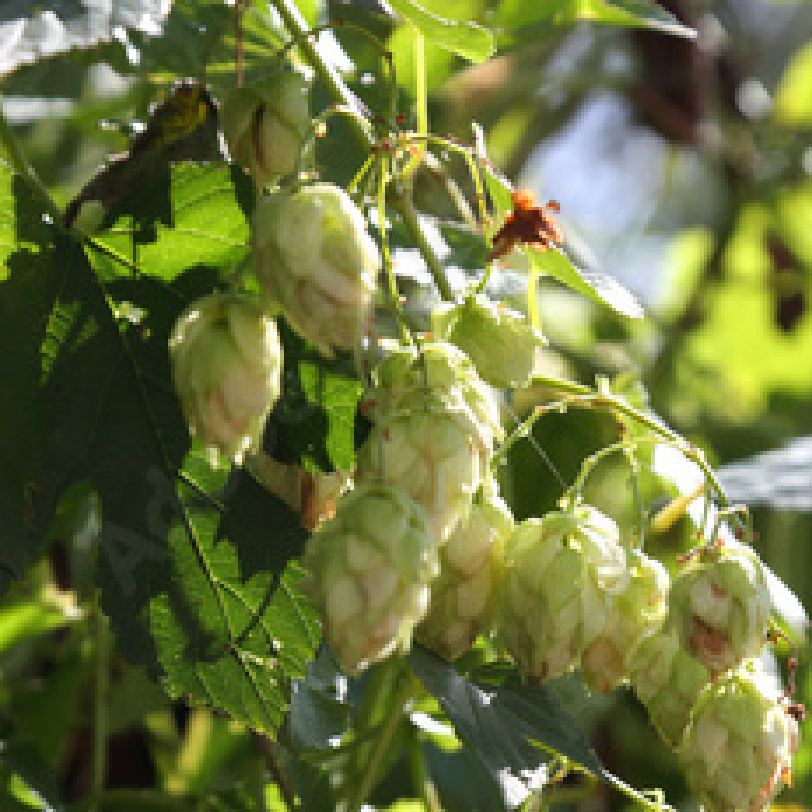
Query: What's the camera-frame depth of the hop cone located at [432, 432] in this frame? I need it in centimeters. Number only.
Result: 49.9
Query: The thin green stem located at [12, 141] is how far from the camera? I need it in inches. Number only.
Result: 23.6
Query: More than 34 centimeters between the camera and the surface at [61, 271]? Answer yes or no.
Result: yes
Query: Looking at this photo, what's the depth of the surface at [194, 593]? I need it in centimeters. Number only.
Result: 55.6
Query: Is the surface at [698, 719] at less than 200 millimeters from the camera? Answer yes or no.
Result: no
